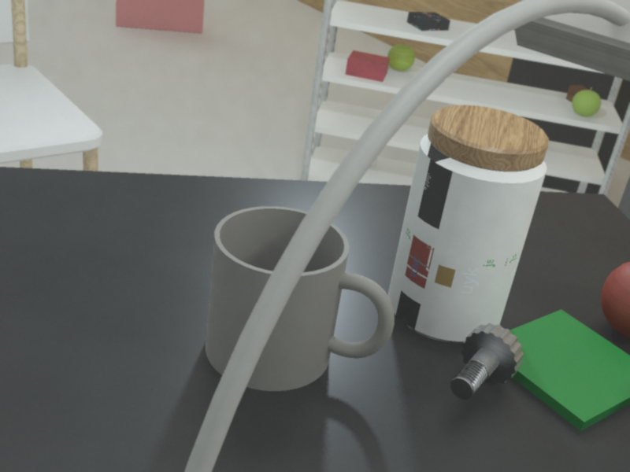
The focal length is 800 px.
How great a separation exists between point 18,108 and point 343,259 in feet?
4.102

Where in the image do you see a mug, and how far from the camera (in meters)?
[305,308], 0.469 meters

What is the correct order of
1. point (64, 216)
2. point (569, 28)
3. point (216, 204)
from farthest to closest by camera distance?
point (216, 204) → point (64, 216) → point (569, 28)

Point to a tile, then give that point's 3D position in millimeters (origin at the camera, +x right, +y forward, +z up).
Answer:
[572, 369], at (174, 544, -90)

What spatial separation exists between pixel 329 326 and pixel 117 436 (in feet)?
0.459

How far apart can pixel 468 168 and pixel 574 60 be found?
0.145 m

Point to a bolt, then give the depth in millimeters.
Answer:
(487, 359), 508 millimeters

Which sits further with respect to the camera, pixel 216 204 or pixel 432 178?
pixel 216 204

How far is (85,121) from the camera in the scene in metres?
1.540

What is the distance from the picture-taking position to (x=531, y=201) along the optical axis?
0.516 metres

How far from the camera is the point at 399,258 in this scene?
22.20 inches

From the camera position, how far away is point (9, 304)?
0.536 meters

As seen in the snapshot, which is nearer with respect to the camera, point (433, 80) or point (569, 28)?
point (433, 80)

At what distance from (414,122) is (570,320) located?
5.494 ft

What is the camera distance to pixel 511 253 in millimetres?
532

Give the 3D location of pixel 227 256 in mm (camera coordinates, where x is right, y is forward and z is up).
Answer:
(-51, 463, -12)

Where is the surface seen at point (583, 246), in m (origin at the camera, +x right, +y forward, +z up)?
(0.240, 0.717, -0.009)

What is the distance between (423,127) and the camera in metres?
2.197

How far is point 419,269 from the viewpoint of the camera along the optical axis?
0.543 meters

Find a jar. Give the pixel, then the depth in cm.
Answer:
[466,220], 51.0 cm

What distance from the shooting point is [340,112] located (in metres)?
2.218
